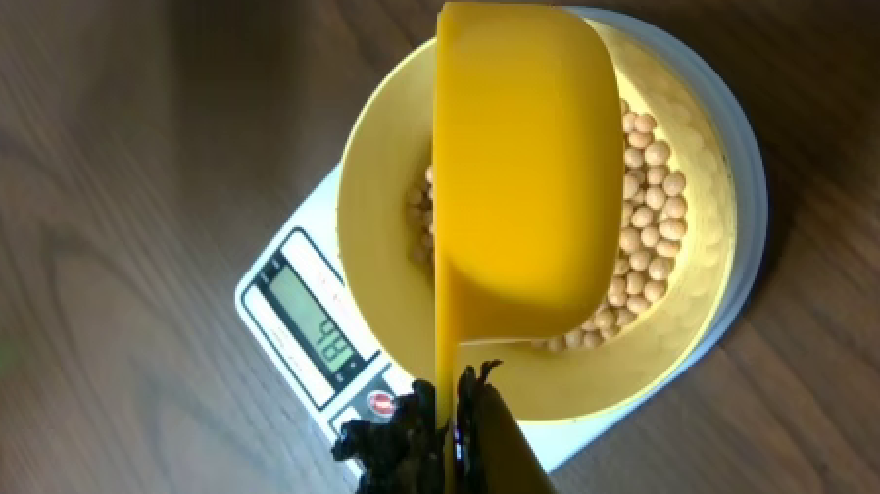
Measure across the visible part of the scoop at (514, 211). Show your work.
Actual size ≈ 3.0 cm
Endpoints: (436, 211), (620, 211)
Apparent size = 620 - 436 = 184 px
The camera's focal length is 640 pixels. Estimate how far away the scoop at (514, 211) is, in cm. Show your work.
Distance = focal length * actual size / apparent size = 640 * 3.0 / 184 = 10.4 cm
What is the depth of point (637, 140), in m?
0.20
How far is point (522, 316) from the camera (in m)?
0.10
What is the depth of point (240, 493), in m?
0.33
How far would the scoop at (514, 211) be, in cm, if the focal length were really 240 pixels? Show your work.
Distance = focal length * actual size / apparent size = 240 * 3.0 / 184 = 3.9 cm
